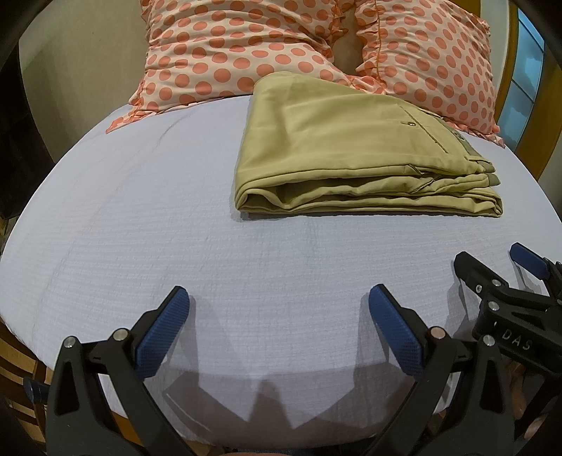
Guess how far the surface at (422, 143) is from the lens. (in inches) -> around 7.6 in
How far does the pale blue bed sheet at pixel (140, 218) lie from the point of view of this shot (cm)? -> around 15.1 cm
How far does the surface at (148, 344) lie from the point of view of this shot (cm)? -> around 6.2 cm
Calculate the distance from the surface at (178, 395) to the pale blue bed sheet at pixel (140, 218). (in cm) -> around 13.5 cm
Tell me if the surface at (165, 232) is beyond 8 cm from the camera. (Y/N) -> Y
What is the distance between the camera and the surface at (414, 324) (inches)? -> around 2.6 in
